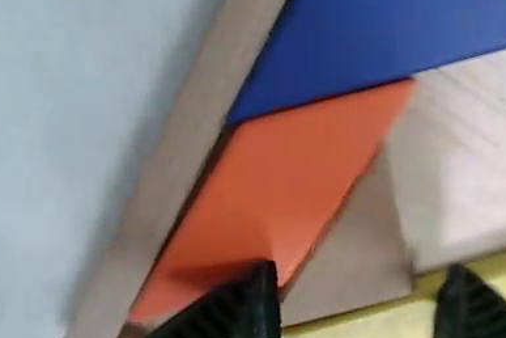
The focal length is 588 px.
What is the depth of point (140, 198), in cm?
12.0
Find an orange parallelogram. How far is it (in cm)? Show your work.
Position in the image: (283, 178)
Endpoints: (216, 162), (323, 235)
Span in the image = √((323 − 216)² + (235 − 162)²) = 130 px
Actual span ≈ 2.7 cm
Depth = focal length × actual span / span in the image = 588 × 2.7 / 130 = 12.2 cm
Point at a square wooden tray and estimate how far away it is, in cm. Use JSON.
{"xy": [268, 15], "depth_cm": 11.0}
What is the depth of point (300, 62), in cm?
11.2
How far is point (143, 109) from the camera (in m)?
0.122
